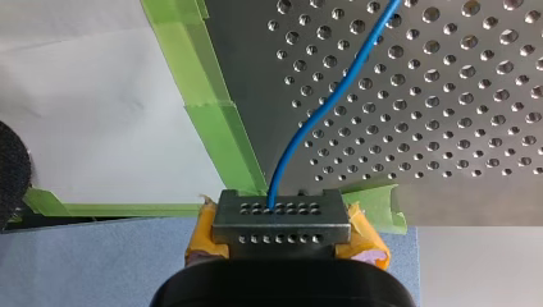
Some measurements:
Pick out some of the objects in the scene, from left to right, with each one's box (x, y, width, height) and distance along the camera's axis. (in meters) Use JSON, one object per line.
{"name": "black round object", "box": [0, 122, 31, 108], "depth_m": 0.412}
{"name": "white sheet", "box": [0, 0, 224, 203], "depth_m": 0.332}
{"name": "green tape", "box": [24, 188, 177, 29], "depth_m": 0.484}
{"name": "green tape", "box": [142, 0, 124, 194], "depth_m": 0.264}
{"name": "green tape", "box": [343, 184, 64, 50], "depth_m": 0.329}

